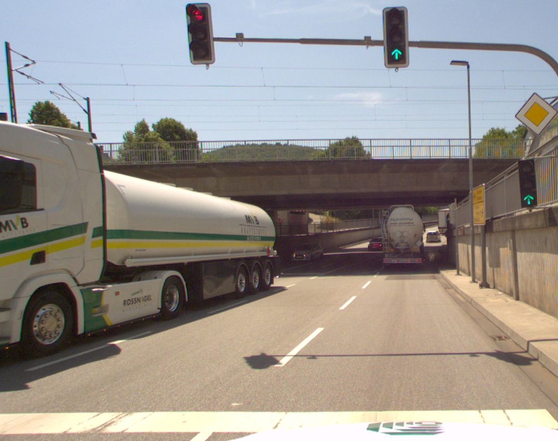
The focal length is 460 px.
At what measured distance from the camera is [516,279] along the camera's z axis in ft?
35.1

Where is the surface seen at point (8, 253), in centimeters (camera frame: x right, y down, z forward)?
(-354, 48, 754)

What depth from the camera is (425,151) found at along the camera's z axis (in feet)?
87.9

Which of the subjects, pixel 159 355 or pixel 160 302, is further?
pixel 160 302

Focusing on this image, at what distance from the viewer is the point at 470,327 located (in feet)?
27.4

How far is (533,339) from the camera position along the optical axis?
615 centimetres

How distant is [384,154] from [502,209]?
15.0 m

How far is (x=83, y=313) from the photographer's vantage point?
8631 mm

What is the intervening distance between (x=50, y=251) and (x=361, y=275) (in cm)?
1826

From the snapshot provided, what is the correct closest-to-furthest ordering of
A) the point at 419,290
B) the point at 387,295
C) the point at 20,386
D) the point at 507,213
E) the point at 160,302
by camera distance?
the point at 20,386 < the point at 160,302 < the point at 507,213 < the point at 387,295 < the point at 419,290

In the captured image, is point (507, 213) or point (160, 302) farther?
point (507, 213)

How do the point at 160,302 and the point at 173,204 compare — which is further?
the point at 173,204

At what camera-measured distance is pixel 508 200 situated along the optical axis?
11707 mm

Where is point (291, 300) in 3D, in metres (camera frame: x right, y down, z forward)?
(0.50, 2.49, 14.92)

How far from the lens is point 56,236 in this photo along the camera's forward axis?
8252 mm

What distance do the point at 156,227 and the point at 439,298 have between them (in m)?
8.09

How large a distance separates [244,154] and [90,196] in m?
19.1

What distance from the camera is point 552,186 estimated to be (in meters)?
7.92

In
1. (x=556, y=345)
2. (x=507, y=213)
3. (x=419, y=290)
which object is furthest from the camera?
(x=419, y=290)

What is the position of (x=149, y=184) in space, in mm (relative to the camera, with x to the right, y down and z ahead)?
(-2940, -824, 12585)

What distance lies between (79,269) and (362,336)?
15.8ft

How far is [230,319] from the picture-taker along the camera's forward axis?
449 inches

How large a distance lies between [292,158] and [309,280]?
35.0 ft
